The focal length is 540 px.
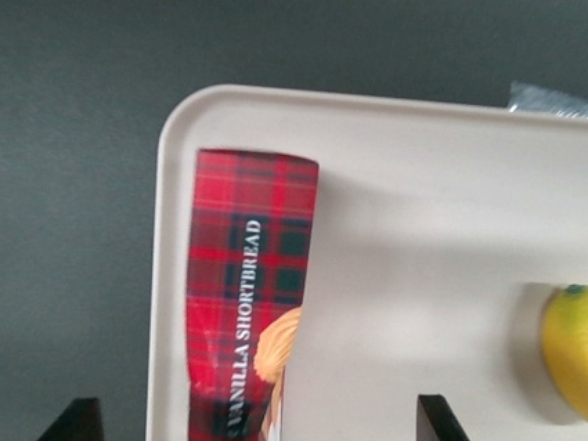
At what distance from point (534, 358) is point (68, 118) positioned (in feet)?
0.916

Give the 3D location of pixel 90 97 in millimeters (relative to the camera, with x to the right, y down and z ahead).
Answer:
(-101, -61, 267)

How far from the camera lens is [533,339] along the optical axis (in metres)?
0.295

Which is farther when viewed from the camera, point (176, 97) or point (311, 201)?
point (176, 97)

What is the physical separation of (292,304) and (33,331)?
165 millimetres

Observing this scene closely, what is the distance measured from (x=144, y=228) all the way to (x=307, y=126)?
0.099 meters

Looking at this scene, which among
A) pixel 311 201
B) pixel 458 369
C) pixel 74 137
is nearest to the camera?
pixel 311 201

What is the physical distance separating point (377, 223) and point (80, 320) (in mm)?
162

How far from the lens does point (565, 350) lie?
0.269 meters

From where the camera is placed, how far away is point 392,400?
0.291m

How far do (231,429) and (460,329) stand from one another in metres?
0.160

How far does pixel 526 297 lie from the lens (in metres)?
0.293

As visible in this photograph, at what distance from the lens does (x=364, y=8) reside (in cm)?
27.5

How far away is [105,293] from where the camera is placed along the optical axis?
0.275 m

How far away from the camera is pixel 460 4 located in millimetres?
279

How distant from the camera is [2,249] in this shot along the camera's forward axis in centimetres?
26.9

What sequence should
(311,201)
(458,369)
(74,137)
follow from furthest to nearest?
(458,369)
(74,137)
(311,201)

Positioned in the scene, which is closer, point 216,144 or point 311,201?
point 311,201

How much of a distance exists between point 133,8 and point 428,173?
0.171 meters

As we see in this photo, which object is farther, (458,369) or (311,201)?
(458,369)

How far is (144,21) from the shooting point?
26.7 centimetres

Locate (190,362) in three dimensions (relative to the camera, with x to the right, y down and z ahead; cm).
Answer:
(-3.5, 4.8, 18.1)

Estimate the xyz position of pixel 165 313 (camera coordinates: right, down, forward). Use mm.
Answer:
(-66, 47, 273)
